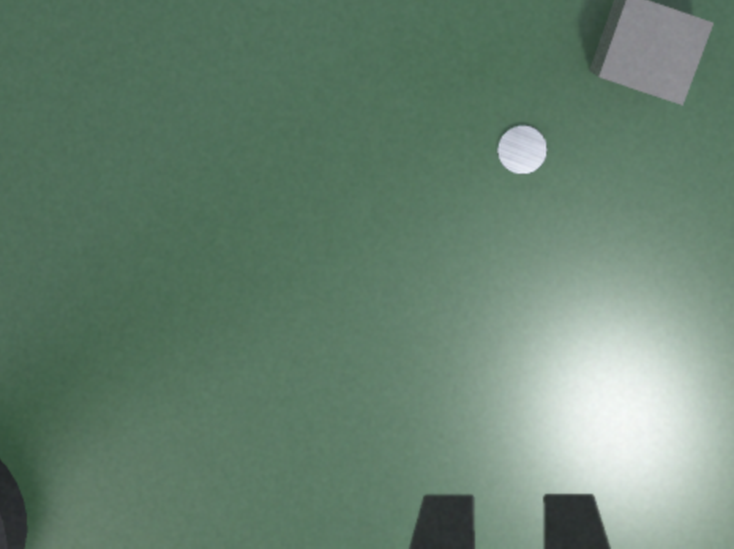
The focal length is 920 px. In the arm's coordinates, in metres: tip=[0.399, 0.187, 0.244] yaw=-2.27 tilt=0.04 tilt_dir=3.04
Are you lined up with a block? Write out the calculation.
Block: at (651, 48)
Spot straight below the gripper: (491, 202)
Offset right in the image ≈ 0.057 m
Offset up in the image ≈ 0.061 m
Image right, in the arm's axes = (cos(yaw), sin(yaw)) = (cos(-2.27), sin(-2.27)) = (-0.644, -0.765)
Image up, in the arm's axes = (-sin(yaw), cos(yaw)) = (0.765, -0.644)
Move = offset right × image right + offset up × image up = 0.057 × (-0.644, -0.765) + 0.061 × (0.765, -0.644) = (0.010, -0.083) m
Goal = tip + move = (0.399, 0.187) + (0.010, -0.083) = (0.409, 0.104) m
Distance to move = √(0.010² + (-0.083)²) = 0.084 m
Lined up (within 0.02 m)? 0.084 ≥ 0.02, so no
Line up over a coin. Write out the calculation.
Coin: at (521, 149)
Spot straight below the gripper: (491, 202)
Offset right in the image ≈ 0.012 m
Offset up in the image ≈ 0.022 m
Image right, in the arm's axes = (cos(yaw), sin(yaw)) = (cos(-2.27), sin(-2.27)) = (-0.644, -0.765)
Image up, in the arm's axes = (-sin(yaw), cos(yaw)) = (0.765, -0.644)
Move = offset right × image right + offset up × image up = 0.012 × (-0.644, -0.765) + 0.022 × (0.765, -0.644) = (0.009, -0.023) m
Goal = tip + move = (0.399, 0.187) + (0.009, -0.023) = (0.408, 0.164) m
Distance to move = √(0.009² + (-0.023)²) = 0.025 m
Lined up already (within 0.02 m)? 0.025 ≥ 0.02, so no
